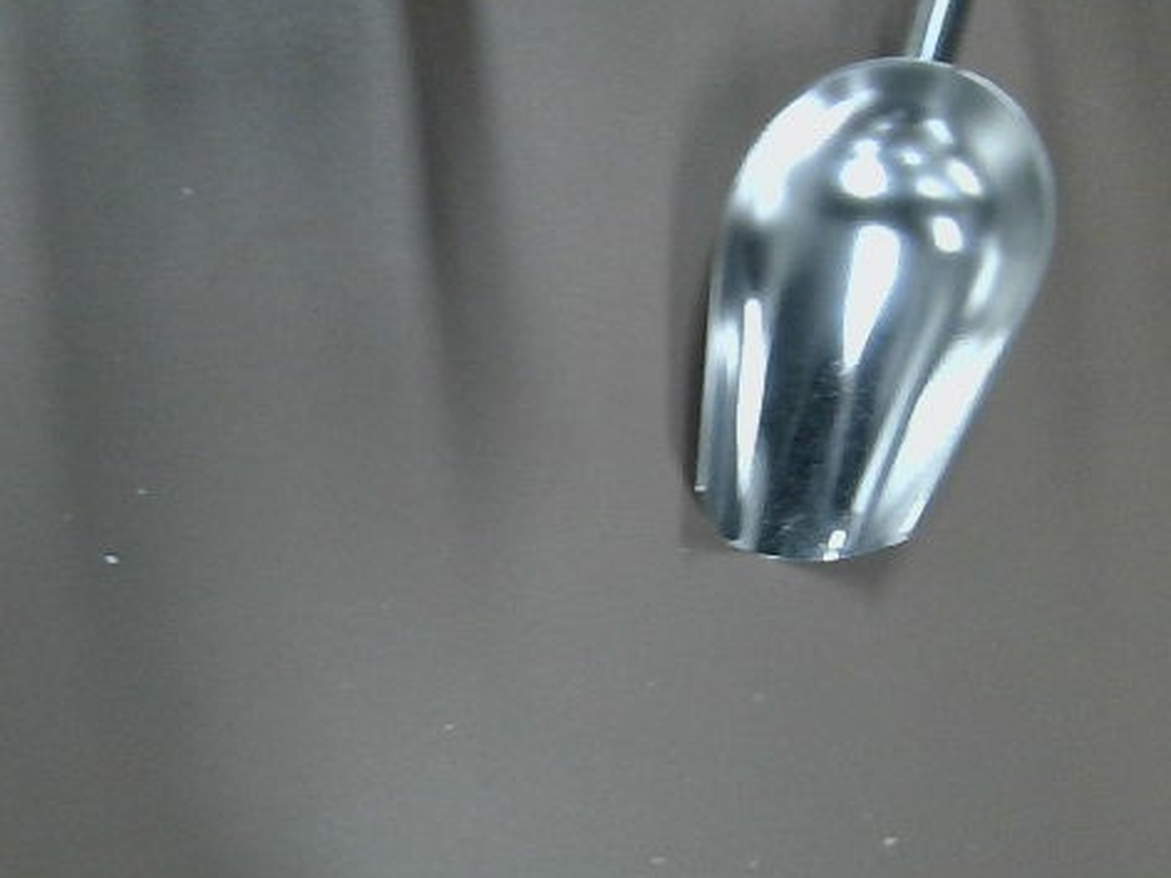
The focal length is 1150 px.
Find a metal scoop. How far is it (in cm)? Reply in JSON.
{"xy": [881, 254], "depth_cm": 34.2}
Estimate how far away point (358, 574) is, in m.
0.365
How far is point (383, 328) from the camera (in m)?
0.365
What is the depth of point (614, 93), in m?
0.368
